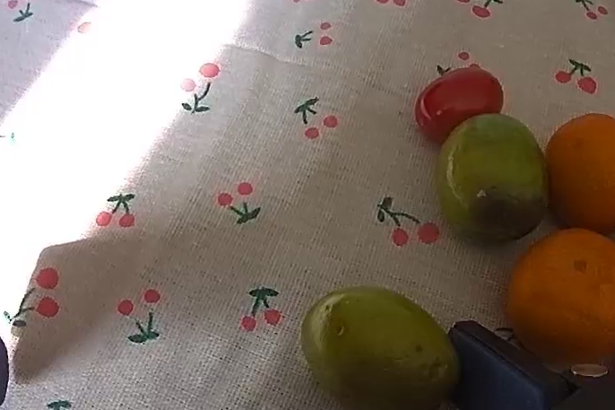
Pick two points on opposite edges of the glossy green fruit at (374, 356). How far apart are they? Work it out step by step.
Actual span ≈ 2.7 cm
Opposite edges: (335, 400), (419, 308)
Apparent span = √((419 - 335)² + (400 - 308)²) = 125 px
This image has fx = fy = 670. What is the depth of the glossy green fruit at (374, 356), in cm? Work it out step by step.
Depth = focal length × actual span / apparent span = 670 × 2.7 / 125 = 14.5 cm
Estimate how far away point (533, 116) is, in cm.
18.7
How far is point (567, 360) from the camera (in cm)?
14.0
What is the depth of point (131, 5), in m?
0.225
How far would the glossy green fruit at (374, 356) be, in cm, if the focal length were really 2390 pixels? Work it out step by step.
Depth = focal length × actual span / apparent span = 2390 × 2.7 / 125 = 51.6 cm
